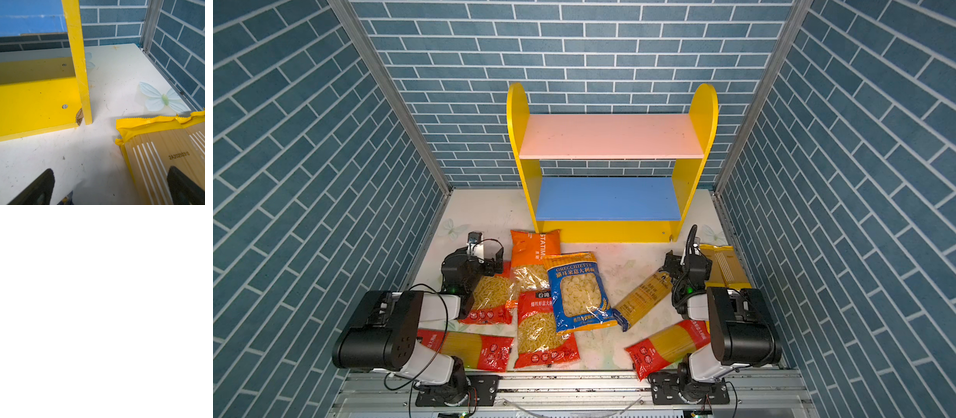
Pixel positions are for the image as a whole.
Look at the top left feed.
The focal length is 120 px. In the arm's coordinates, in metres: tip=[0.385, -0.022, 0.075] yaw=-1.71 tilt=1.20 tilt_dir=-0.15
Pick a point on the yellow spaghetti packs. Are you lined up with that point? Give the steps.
Yellow spaghetti packs: at (191, 155)
Where the gripper would land, going straight down: (106, 188)
Offset right in the picture: about 0.095 m
Offset up in the picture: about 0.022 m
Picture right, in the arm's axes = (cos(yaw), sin(yaw)) = (cos(-1.71), sin(-1.71)) = (-0.139, -0.990)
Picture up, in the arm's axes = (-sin(yaw), cos(yaw)) = (0.990, -0.139)
Move = offset right * picture right + offset up * picture up = 0.095 * (-0.139, -0.990) + 0.022 * (0.990, -0.139) = (0.009, -0.097) m
Target = tip + move = (0.385, -0.022) + (0.009, -0.097) = (0.394, -0.119) m
Distance to move = sqrt(0.009^2 + (-0.097)^2) = 0.097 m
Lined up (within 0.02 m)? 0.097 >= 0.02, so no
